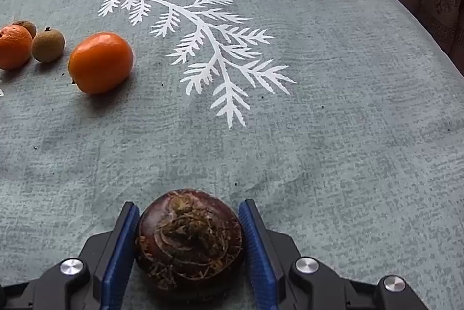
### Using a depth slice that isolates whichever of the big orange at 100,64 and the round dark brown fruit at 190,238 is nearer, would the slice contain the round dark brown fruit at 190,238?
yes

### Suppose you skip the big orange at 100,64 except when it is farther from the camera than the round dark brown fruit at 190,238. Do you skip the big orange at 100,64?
no

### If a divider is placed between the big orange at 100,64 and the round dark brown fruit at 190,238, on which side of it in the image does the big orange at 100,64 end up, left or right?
left

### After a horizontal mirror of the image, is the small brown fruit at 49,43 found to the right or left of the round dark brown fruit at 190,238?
right

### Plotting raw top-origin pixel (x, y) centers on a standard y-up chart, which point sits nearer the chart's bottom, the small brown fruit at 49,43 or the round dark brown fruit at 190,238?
the small brown fruit

